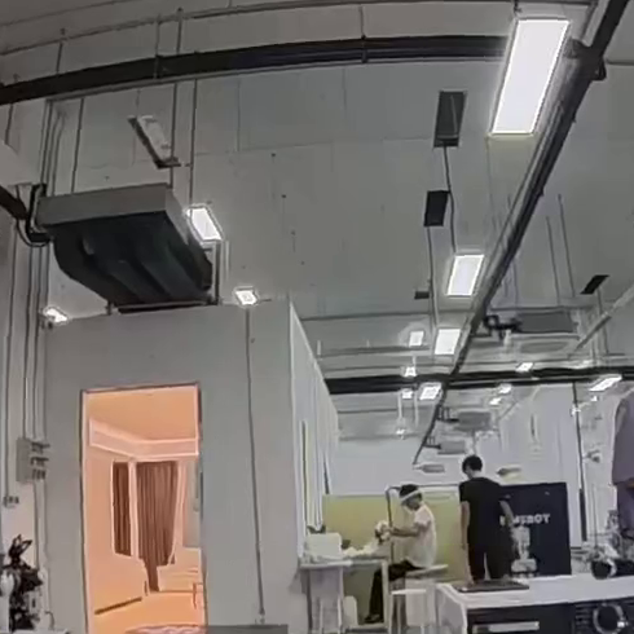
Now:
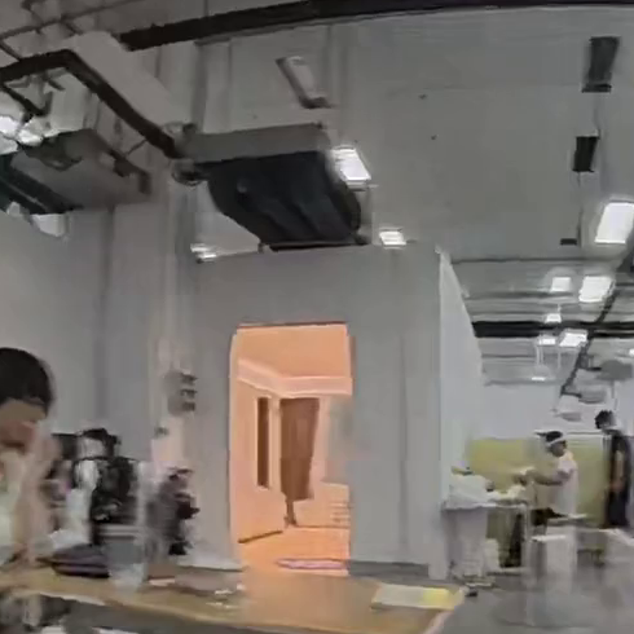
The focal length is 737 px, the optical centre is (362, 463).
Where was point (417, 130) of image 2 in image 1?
[267, 187]
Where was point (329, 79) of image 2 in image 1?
[179, 137]
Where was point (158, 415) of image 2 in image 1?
[8, 484]
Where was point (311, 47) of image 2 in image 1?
[161, 105]
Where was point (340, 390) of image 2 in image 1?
[193, 452]
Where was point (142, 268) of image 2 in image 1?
out of view
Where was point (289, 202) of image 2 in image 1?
[136, 264]
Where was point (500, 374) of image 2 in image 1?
[358, 430]
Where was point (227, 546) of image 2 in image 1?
[79, 617]
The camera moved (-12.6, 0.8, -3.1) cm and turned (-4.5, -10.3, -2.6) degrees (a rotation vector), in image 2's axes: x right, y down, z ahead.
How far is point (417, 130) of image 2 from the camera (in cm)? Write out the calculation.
Match in image 1: (267, 187)
Lens distortion: too large to triangulate
Estimated depth ≈ 801.7 cm
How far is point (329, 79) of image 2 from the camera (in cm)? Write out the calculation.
Match in image 1: (179, 137)
Lens distortion: too large to triangulate
Estimated depth ≈ 705.0 cm
